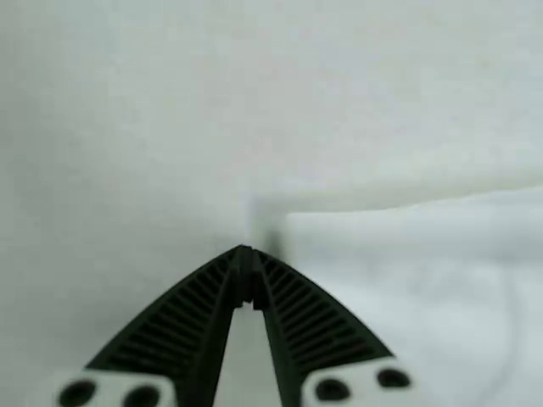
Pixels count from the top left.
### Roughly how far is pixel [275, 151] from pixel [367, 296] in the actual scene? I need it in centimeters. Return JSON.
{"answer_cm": 5.7}

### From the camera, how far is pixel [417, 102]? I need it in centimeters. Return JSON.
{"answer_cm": 11.7}

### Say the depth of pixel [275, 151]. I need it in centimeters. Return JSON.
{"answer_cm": 12.1}

